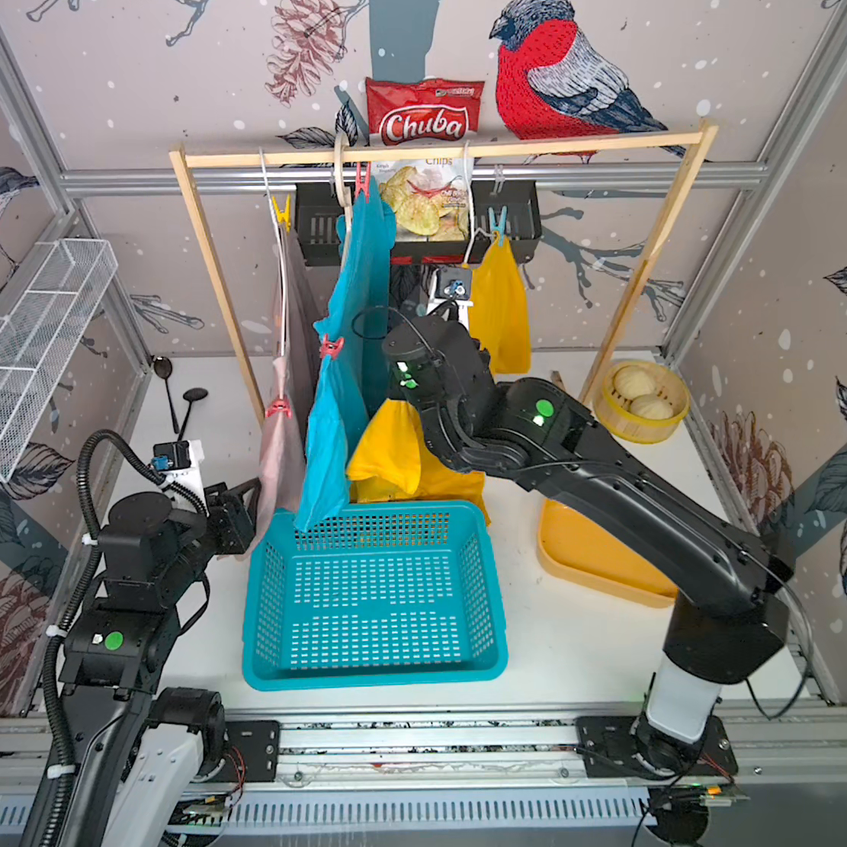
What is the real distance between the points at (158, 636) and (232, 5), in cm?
82.1
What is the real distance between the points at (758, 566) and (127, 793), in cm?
62.5
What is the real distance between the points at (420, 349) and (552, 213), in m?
0.748
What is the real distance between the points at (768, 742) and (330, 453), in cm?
73.4
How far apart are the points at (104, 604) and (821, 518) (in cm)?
102.1
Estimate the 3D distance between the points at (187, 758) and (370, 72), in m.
0.958
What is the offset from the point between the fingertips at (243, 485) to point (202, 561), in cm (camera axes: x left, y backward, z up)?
1.3, 12.8, -6.3
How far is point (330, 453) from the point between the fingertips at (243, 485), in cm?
15.7
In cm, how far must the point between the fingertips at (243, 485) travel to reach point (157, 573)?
21.2
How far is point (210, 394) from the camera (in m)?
1.172
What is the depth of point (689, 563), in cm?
42.8
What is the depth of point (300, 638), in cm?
84.4
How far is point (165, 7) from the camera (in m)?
0.777
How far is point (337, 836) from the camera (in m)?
0.691
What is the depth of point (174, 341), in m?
1.255
